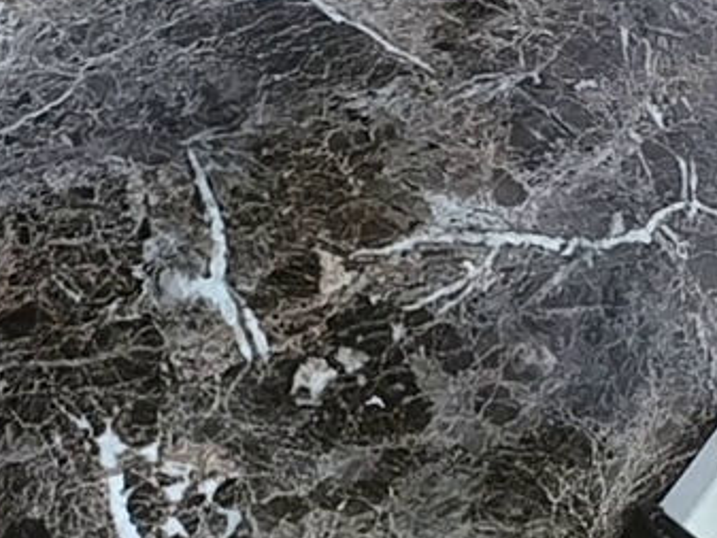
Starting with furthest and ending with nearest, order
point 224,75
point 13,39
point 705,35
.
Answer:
point 705,35 → point 224,75 → point 13,39

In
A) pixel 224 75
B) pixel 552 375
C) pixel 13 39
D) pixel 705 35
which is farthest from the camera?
pixel 705 35

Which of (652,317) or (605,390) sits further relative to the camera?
(652,317)

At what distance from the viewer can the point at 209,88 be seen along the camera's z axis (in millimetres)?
239

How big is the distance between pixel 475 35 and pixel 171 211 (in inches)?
6.13

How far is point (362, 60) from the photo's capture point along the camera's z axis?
10.61 inches

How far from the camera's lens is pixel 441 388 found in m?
0.247

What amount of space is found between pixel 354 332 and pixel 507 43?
15.2 cm

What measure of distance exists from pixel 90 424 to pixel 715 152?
325 mm

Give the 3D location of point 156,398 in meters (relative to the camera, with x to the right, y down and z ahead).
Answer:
(-0.058, 0.039, 0.207)

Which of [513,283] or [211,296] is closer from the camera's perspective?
[211,296]

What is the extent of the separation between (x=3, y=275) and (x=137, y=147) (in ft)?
0.195

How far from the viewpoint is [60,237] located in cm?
20.6

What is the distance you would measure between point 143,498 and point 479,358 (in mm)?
124

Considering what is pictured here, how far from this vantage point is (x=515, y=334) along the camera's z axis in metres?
0.266

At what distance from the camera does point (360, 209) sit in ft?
0.825

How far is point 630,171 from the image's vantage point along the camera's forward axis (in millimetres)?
317

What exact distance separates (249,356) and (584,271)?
14.3 cm

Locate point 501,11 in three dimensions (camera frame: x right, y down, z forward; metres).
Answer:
(0.065, -0.114, 0.309)

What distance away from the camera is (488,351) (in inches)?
10.19

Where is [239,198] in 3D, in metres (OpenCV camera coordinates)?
(-0.039, -0.023, 0.234)

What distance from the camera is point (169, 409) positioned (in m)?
0.207

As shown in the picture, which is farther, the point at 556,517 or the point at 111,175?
the point at 556,517
